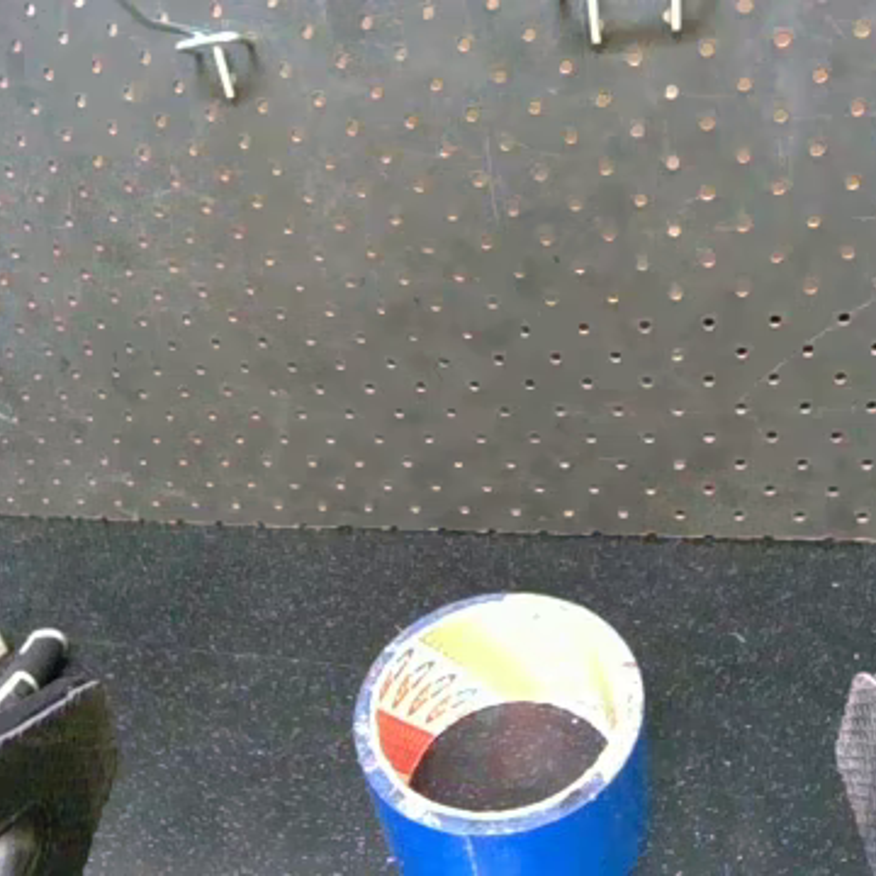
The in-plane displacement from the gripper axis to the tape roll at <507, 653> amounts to 0.7 cm right and 12.3 cm down.
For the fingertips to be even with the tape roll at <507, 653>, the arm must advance 13.8 cm.
